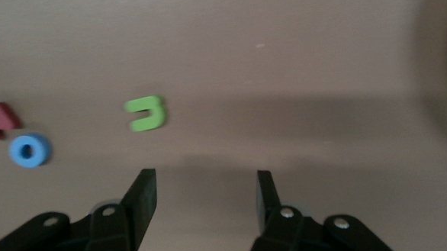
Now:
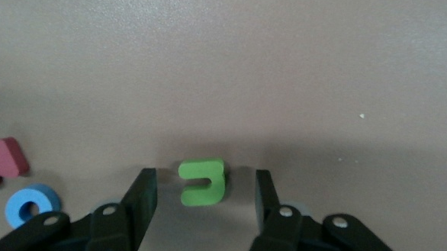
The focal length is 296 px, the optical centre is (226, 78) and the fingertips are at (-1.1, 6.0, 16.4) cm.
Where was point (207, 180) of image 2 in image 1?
[148, 110]
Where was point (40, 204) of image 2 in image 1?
[34, 145]
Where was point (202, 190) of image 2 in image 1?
[146, 118]
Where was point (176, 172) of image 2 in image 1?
[124, 108]
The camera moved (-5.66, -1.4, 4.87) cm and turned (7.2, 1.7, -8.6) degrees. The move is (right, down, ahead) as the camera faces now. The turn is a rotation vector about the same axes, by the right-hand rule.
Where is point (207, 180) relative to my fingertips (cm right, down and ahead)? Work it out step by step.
Same point in image 1: (148, 110)
Lens distortion: small
Corrected for the turn = (148, 110) rotated by (-7.2, -1.7, 8.6) degrees = (130, 135)
Parallax in x = 130 - 207 = -77 px
Pixels from centre = 130 - 226 = -96 px
Depth = (focal length × move right - pixels from centre × move ahead) / parallax = (296 × (-5.66) - (-96) × 4.87) / (-77) = (-1675.36 - (-467.52)) / (-77) = -1207.84 / (-77) = 15.7 cm
Right of the camera = (x - centre x) × depth / focal length = (207 - 226) × 15.7 / 296 = -1.0 cm
Down from the camera = (y - centre y) × depth / focal length = (180 - 78) × 15.7 / 296 = 5.4 cm
From the fingertips = (right, down, depth) - fingertips = (-1.0, 5.4, 15.7) - (-1.1, 6.0, 16.4) = (0.1, -0.6, -0.7) cm
If I closed now, would that point be between the fingertips? yes
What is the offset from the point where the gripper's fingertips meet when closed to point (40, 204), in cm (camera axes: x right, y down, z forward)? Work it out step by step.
Same point in image 1: (34, 145)
Lens distortion: small
Corrected for the turn = (34, 145) rotated by (-7.2, -1.7, 8.6) degrees = (4, 155)
Parallax in y = 155 - 204 = -49 px
Pixels from centre = 155 - 78 = 77 px
Depth = (focal length × move down - pixels from centre × move ahead) / parallax = (296 × (-1.4) - 77 × 4.87) / (-49) = (-414.4 - 374.99) / (-49) = -789.39 / (-49) = 16.1 cm
Right of the camera ≈ -10.3 cm
Down from the camera ≈ 6.9 cm
From the fingertips = (right, down, depth) - fingertips = (-10.3, 6.9, 16.1) - (-1.1, 6.0, 16.4) = (-9.2, 0.9, -0.3) cm
If I closed now, would that point be between the fingertips? no
